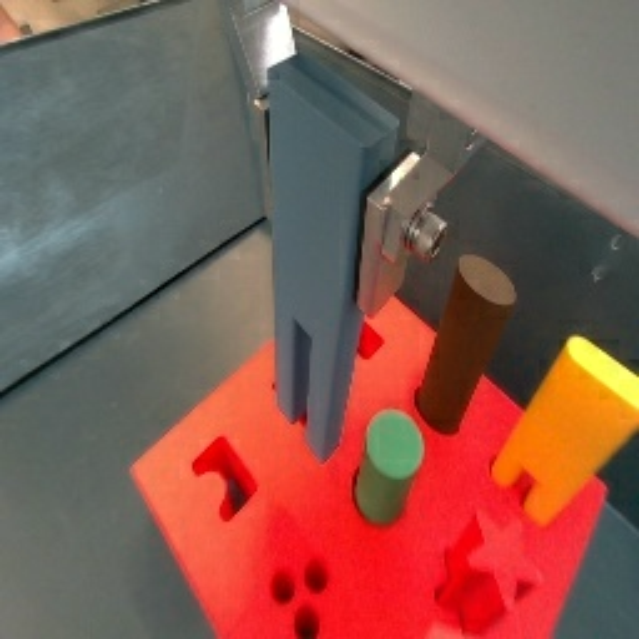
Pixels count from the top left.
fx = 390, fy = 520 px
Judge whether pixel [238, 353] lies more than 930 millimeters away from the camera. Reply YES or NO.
NO.
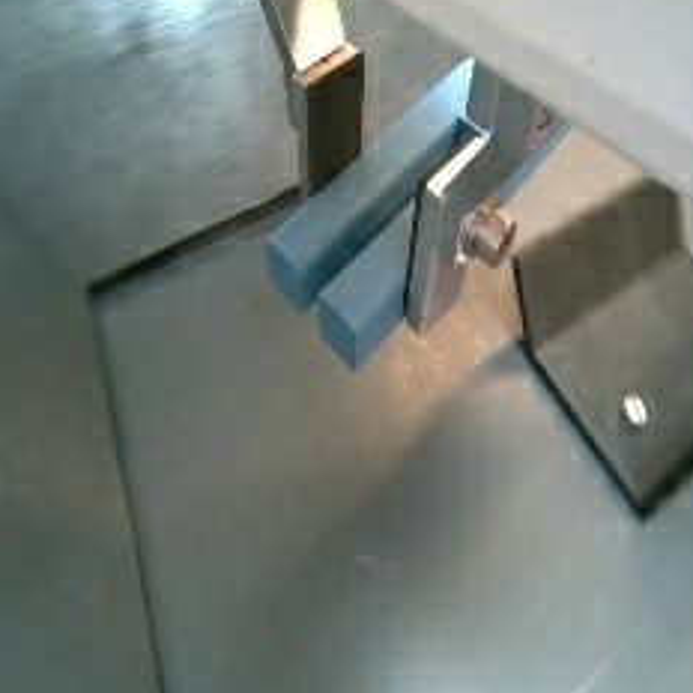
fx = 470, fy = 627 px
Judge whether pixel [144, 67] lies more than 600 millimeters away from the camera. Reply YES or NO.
NO.
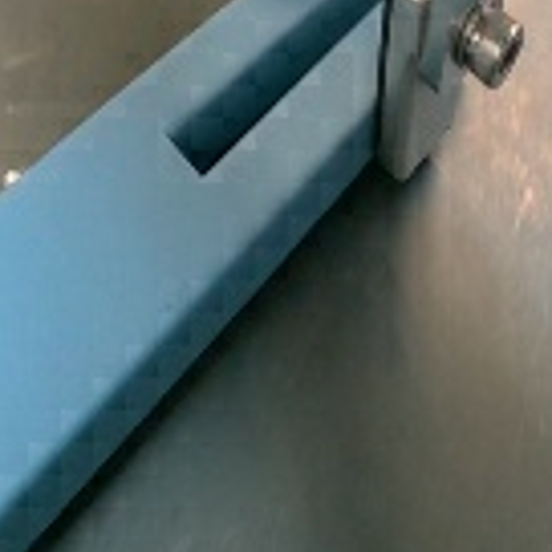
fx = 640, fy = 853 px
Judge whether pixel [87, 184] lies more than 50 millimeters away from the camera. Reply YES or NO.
YES.
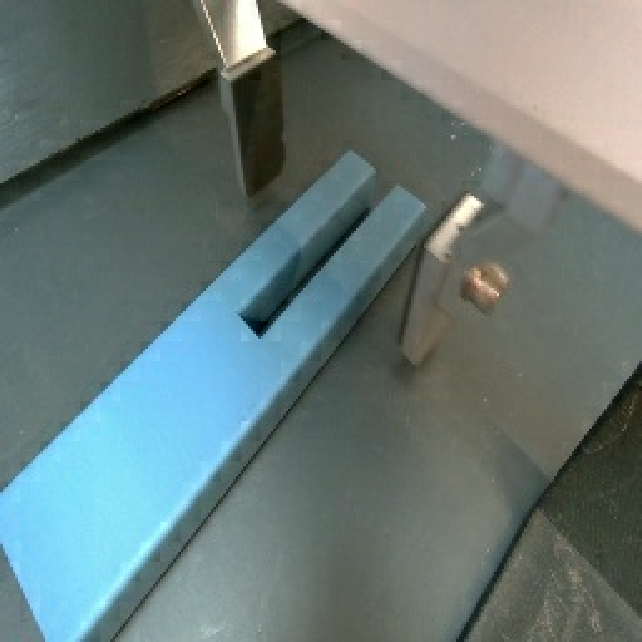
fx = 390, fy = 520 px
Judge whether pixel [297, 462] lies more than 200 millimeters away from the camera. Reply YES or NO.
NO.
